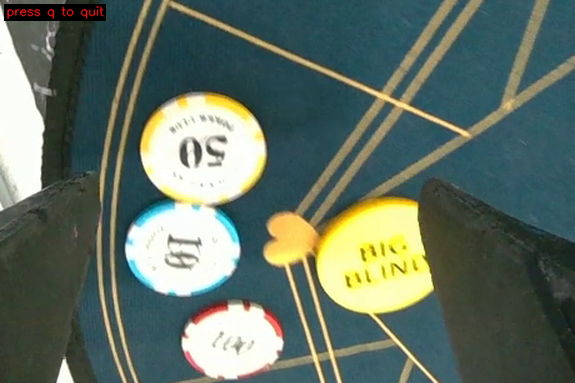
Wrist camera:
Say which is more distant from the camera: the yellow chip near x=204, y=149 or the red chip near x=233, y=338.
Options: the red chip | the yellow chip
the red chip
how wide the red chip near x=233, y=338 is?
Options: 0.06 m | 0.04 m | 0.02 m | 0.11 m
0.04 m
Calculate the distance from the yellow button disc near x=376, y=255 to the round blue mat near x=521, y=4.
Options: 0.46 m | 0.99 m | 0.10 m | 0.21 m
0.10 m
